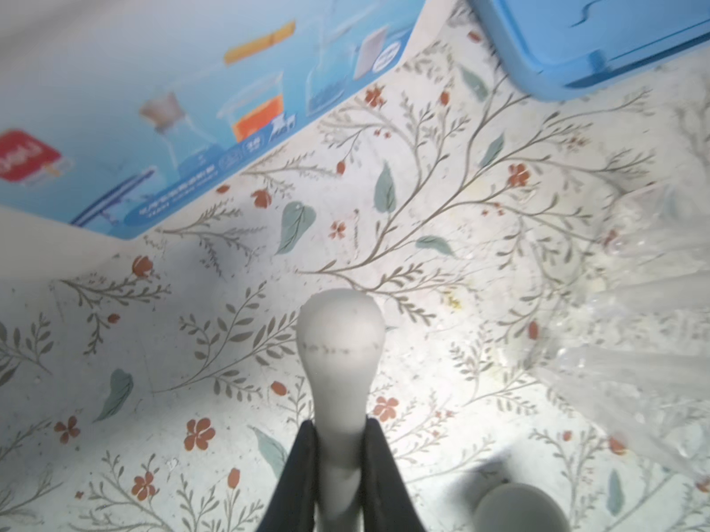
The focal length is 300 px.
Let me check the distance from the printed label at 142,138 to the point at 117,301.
10.3cm
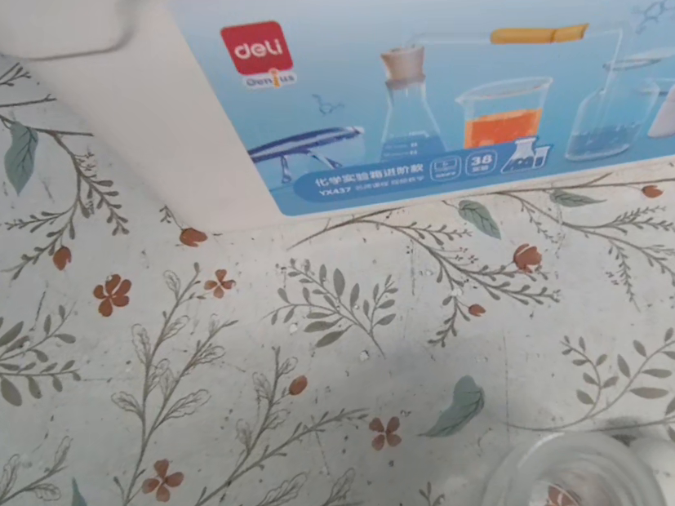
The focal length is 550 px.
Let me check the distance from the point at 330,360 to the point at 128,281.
9.5cm
